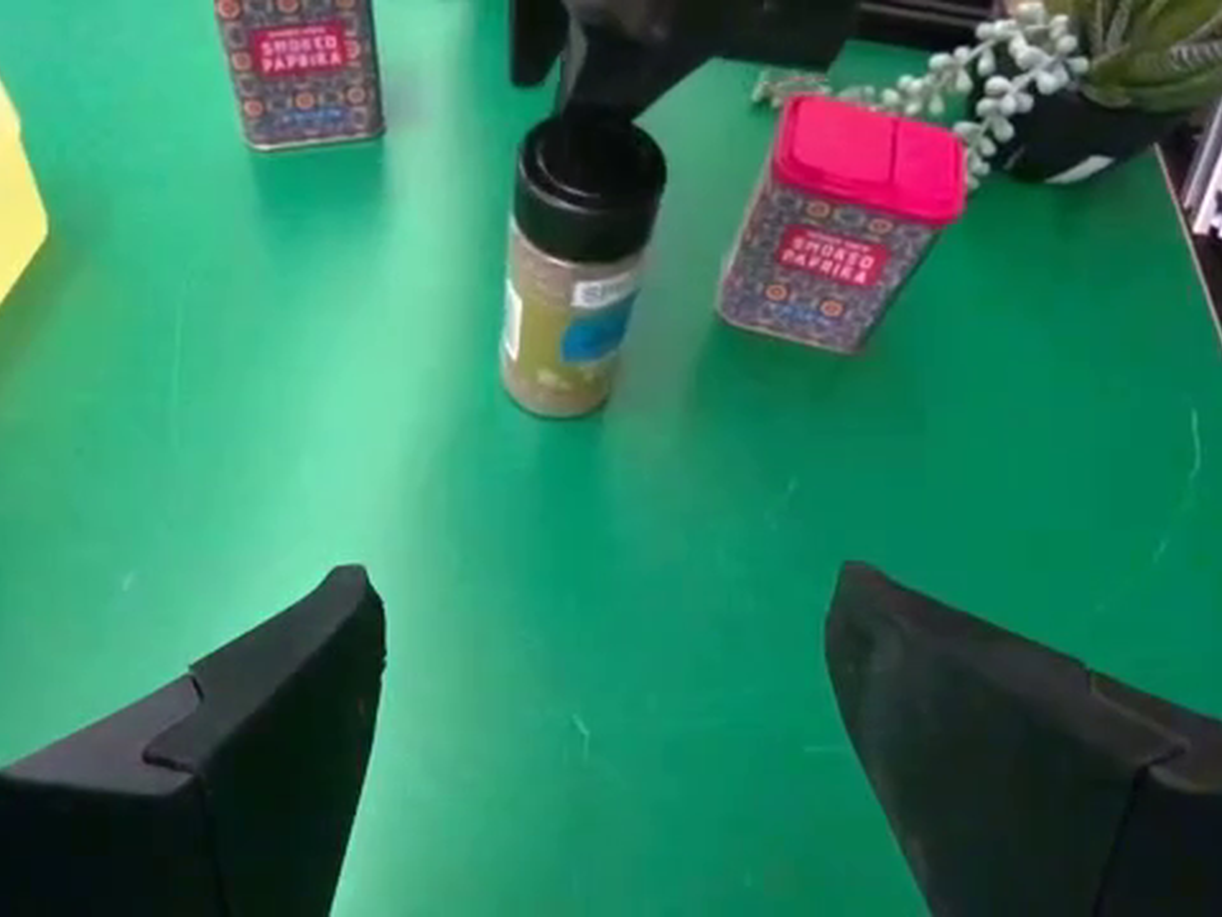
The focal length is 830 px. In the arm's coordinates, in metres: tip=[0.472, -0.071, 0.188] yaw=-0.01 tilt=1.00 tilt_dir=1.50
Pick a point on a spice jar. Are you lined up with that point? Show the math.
Spice jar: at (589, 177)
Going straight down, the gripper lands at: (512, 866)
Offset right in the image ~ 0.010 m
Offset up in the image ~ 0.156 m
Image right, in the arm's axes = (cos(yaw), sin(yaw)) = (cos(-0.01), sin(-0.01)) = (1.000, -0.010)
Image up, in the arm's axes = (-sin(yaw), cos(yaw)) = (0.010, 1.000)
Move = offset right * image right + offset up * image up = 0.010 * (1.000, -0.010) + 0.156 * (0.010, 1.000) = (0.012, 0.156) m
Target = tip + move = (0.472, -0.071) + (0.012, 0.156) = (0.484, 0.085) m
Length of the move = sqrt(0.012**2 + 0.156**2) = 0.156 m
Lined up (within 0.02 m)? 0.156 >= 0.02, so no
